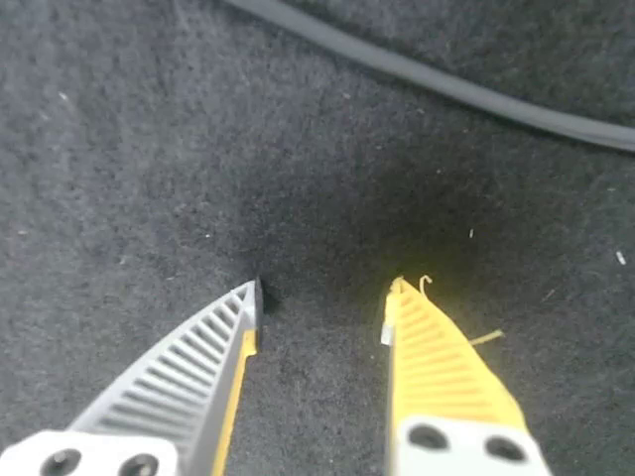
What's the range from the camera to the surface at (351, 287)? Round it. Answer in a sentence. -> The surface at (351, 287) sits 12 centimeters from the camera.
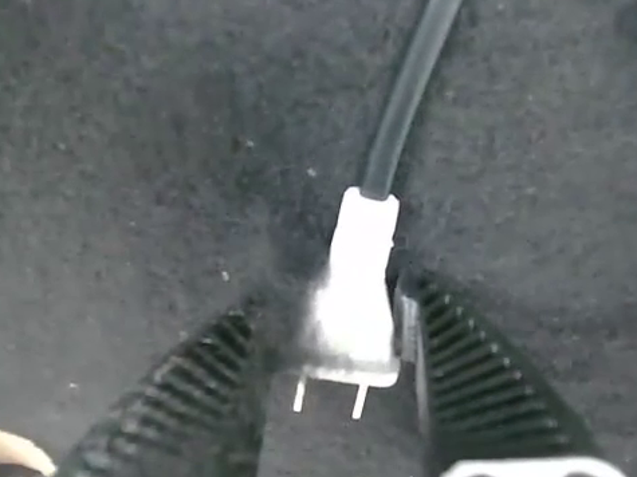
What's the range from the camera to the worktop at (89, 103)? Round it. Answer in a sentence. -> The worktop at (89, 103) sits 11 centimeters from the camera.
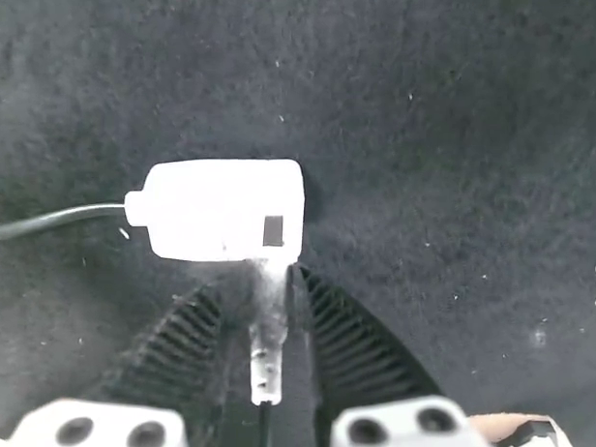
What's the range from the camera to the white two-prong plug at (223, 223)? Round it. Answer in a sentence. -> The white two-prong plug at (223, 223) sits 13 centimeters from the camera.
